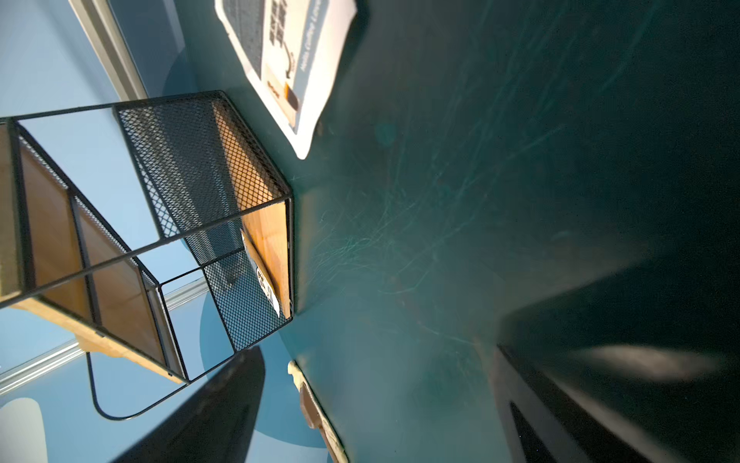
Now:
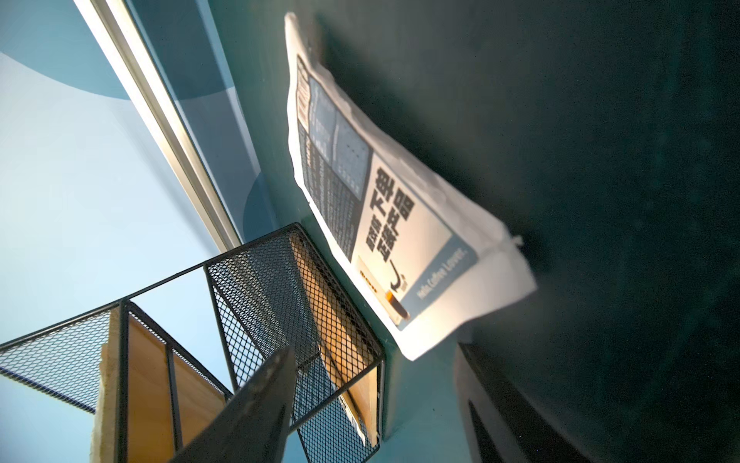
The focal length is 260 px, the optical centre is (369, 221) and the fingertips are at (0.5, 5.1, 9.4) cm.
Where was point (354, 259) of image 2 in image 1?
[263, 71]
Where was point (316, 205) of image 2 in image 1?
[233, 28]
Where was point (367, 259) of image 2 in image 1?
[270, 60]
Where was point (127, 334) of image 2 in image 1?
[21, 155]
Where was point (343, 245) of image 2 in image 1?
[254, 62]
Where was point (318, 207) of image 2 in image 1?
[235, 30]
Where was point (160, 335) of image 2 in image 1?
[60, 177]
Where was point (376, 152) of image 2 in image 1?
out of view
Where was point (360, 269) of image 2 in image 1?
[267, 80]
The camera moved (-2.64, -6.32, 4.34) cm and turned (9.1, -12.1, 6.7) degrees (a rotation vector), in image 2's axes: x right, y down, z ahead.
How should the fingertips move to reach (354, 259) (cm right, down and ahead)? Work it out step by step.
In image 1: (263, 71)
Lens distortion: small, but non-square pixels can throw off triangulation
Depth ≈ 13.4 cm
Right of the camera ≈ -0.8 cm
Down from the camera ≈ 1.8 cm
Offset = (right, down, depth) − fingertips = (-0.8, 1.8, 13.4) − (0.5, 5.1, 9.4) = (-1.3, -3.3, 4.0) cm
Between the fingers? no
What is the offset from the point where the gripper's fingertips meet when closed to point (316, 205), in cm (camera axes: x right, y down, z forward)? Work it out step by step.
In image 1: (233, 28)
Lens distortion: small, but non-square pixels can throw off triangulation
Depth ≈ 15.4 cm
Right of the camera = (x − centre x) × depth ÷ focal length = (316 − 369) × 15.4 ÷ 260 = -3.1 cm
Down from the camera = (y − centre y) × depth ÷ focal length = (205 − 221) × 15.4 ÷ 260 = -0.9 cm
Offset = (right, down, depth) − fingertips = (-3.1, -0.9, 15.4) − (0.5, 5.1, 9.4) = (-3.6, -6.0, 6.0) cm
Between the fingers? no
